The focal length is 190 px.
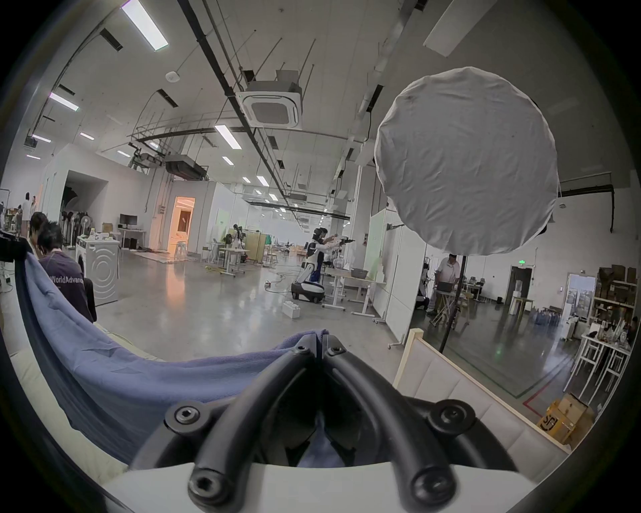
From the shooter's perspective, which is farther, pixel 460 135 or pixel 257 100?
pixel 257 100

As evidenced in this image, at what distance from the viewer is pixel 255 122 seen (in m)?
2.746

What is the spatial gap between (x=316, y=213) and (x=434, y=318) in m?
5.269

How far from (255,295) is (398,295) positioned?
2726 mm

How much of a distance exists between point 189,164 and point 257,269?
4.468m

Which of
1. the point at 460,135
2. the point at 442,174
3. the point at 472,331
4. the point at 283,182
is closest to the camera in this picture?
the point at 460,135

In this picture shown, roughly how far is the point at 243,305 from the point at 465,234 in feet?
10.643

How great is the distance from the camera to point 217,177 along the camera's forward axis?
6.537m

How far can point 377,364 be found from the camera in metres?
1.852

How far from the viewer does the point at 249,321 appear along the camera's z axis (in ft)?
8.173

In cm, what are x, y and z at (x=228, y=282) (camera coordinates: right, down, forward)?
(-224.4, 61.5, 421.6)

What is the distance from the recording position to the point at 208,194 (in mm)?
5952

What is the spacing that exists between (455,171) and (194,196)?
777.7cm

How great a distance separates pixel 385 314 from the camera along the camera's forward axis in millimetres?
3188

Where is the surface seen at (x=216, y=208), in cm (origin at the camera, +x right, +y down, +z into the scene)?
(-392.6, -181.2, 627.2)

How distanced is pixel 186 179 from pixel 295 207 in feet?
15.103

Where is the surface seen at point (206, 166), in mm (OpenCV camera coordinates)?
(-4380, -3483, 5890)

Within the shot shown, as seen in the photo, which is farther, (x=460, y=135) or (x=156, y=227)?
(x=156, y=227)

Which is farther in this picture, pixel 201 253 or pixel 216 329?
pixel 201 253

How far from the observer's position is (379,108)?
139.17 inches

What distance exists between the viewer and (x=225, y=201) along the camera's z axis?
676.2cm

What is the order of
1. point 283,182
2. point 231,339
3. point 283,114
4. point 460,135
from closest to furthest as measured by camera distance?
point 460,135
point 231,339
point 283,114
point 283,182

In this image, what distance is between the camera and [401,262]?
291.0 cm
